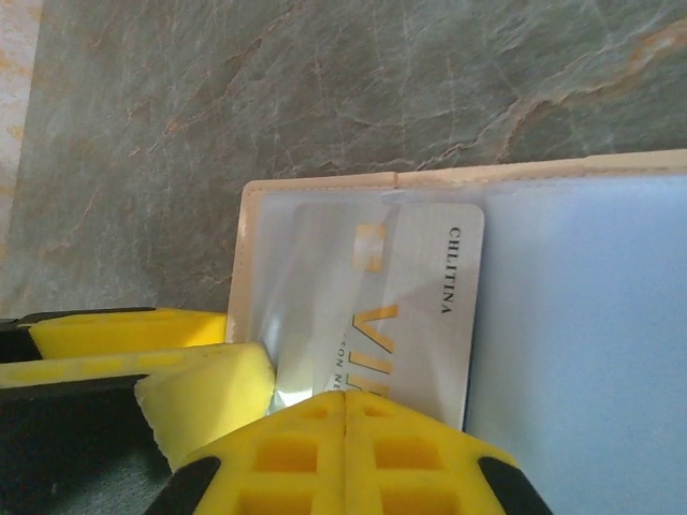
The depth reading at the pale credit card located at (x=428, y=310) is 3.6 inches.
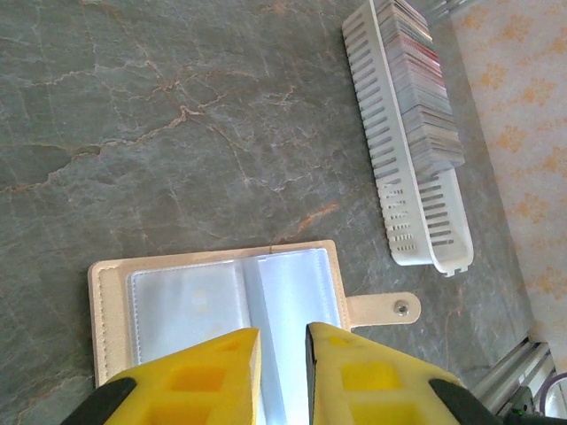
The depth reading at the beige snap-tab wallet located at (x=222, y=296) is 6.7 inches.
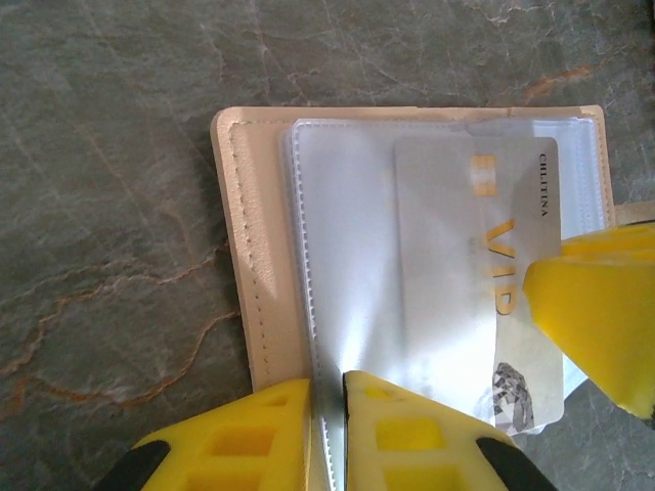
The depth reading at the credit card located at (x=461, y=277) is 4.3 inches.
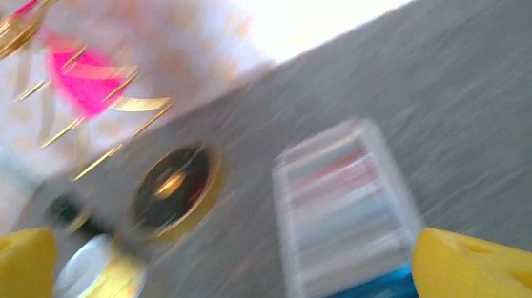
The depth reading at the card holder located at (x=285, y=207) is 13.5 inches.
